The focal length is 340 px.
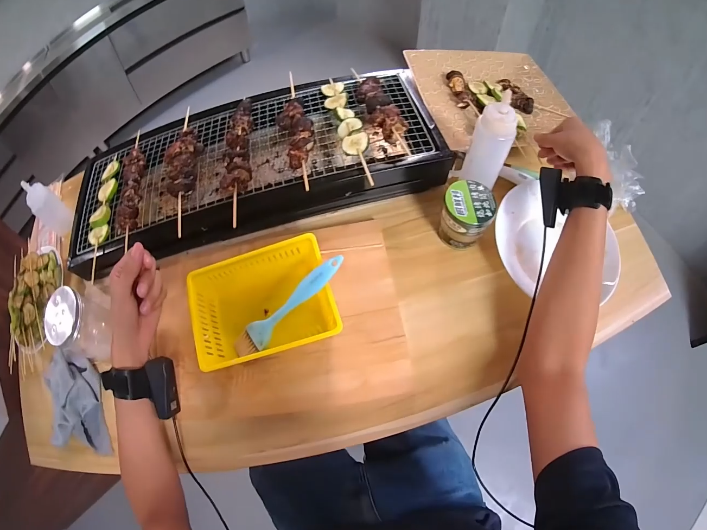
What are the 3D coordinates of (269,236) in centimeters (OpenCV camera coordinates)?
(-11.5, -3.8, 44.4)

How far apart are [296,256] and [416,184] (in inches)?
8.39

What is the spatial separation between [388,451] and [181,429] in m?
0.33

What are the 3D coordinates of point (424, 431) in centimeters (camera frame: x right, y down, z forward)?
(11.2, 27.8, 49.7)

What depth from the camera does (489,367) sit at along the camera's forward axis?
36.1cm

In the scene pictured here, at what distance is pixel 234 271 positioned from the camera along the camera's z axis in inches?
14.56

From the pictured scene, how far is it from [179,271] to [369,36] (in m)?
2.16

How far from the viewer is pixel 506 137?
1.107 feet

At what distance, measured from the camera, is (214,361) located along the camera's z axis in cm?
31.9

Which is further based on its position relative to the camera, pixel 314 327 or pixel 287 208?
pixel 287 208

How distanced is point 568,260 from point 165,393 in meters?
0.47

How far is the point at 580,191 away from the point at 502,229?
0.402ft

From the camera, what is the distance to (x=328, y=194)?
0.47 metres

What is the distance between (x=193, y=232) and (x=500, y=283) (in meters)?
0.44

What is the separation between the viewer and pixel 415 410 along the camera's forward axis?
34.6cm

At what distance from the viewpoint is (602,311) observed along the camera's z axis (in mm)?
356

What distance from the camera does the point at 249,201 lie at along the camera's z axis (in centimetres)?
47.0

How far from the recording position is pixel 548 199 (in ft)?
1.09

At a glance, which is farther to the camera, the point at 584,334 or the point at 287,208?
the point at 287,208

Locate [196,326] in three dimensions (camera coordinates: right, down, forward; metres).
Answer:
(-0.171, 0.066, 0.330)
